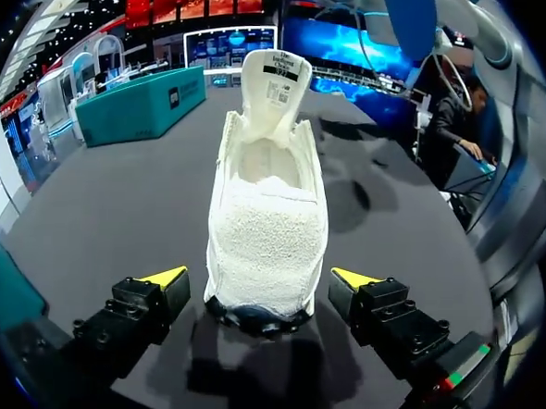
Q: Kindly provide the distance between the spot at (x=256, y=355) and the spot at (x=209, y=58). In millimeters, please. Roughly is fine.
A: Measured point to point, the spot at (x=256, y=355) and the spot at (x=209, y=58) are 5610 mm apart.
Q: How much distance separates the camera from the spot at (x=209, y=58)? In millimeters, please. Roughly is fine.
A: The camera sees the spot at (x=209, y=58) at a depth of 3838 mm.
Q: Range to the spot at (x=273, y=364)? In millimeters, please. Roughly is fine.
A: The image puts the spot at (x=273, y=364) at a depth of 114 mm.
